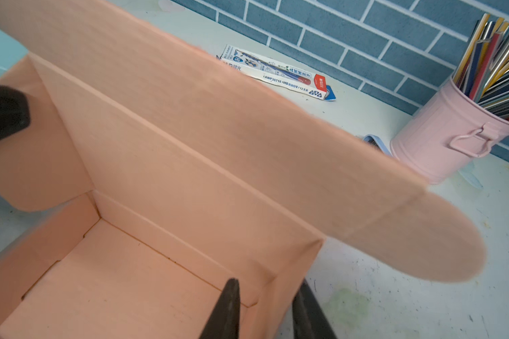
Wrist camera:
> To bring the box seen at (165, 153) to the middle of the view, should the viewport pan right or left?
Left.
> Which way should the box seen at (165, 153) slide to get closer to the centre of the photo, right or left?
Right.
